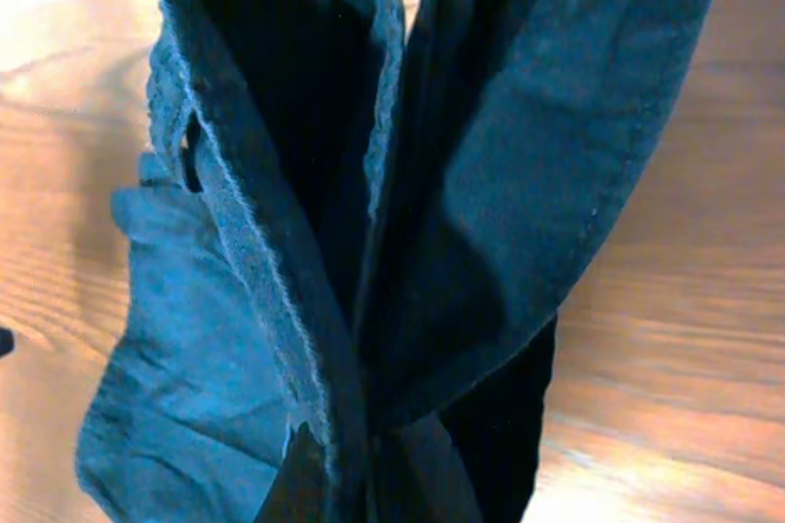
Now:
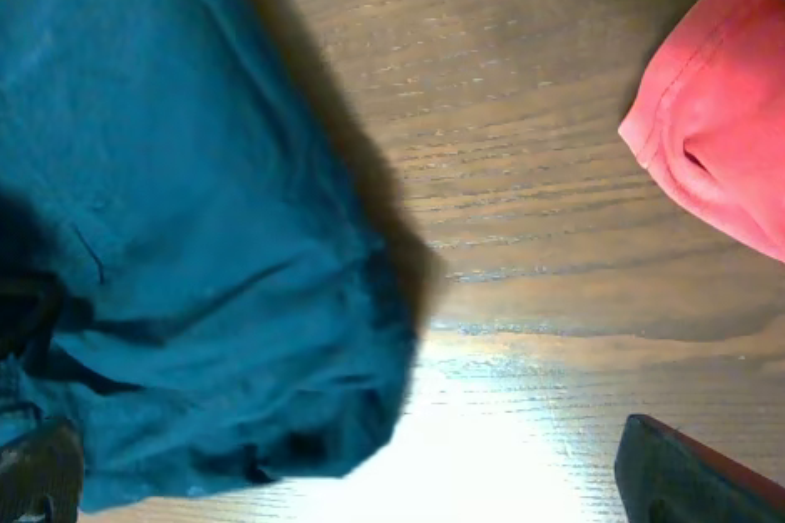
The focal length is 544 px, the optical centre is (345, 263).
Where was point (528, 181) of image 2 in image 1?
[759, 326]
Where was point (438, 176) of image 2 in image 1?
[663, 301]
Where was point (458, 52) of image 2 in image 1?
[704, 196]
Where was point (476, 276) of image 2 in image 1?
[687, 404]
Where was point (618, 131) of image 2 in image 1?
out of view
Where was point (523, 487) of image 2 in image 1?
out of view
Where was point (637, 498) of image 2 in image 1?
on the gripper
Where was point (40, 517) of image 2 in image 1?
on the gripper
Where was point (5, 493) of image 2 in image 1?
on the gripper
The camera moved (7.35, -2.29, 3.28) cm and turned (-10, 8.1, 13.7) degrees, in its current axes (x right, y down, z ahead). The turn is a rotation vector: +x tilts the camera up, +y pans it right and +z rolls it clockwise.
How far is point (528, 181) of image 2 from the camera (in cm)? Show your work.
Match in image 1: (759, 326)
Lens distortion: small
Without the rotation = (759, 326) rotated by (10, -8.1, -13.7) degrees = (644, 147)
Disparity in x = 644 − 528 = 116 px
Pixels from centre = 644 − 345 = 299 px
Depth = (focal length × move right − pixels from centre × move ahead) / disparity = (544 × 7.35 − 299 × 3.28) / 116 = (3998.4 − 980.72) / 116 = 3017.68 / 116 = 26.0 cm
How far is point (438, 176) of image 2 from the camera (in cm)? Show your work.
Match in image 1: (663, 301)
Lens distortion: small
Without the rotation = (663, 301) rotated by (10, -8.1, -13.7) degrees = (560, 143)
Disparity in x = 560 − 438 = 122 px
Pixels from centre = 560 − 345 = 215 px
Depth = (focal length × move right − pixels from centre × move ahead) / disparity = (544 × 7.35 − 215 × 3.28) / 122 = (3998.4 − 705.2) / 122 = 3293.2 / 122 = 27.0 cm
